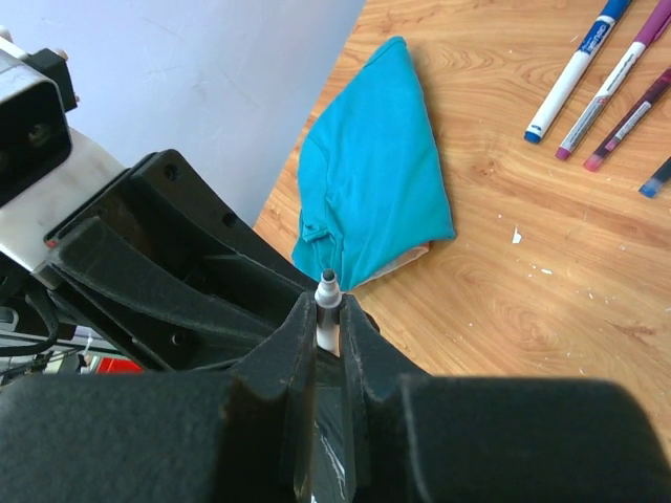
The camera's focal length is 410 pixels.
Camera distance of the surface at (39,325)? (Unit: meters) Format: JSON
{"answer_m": 0.253}
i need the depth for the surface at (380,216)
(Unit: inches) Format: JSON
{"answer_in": 18.0}
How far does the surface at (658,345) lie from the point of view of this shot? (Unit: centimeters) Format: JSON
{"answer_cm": 25.7}
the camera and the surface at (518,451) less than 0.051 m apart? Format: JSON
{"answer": true}
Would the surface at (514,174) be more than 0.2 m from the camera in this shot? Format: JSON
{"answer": true}
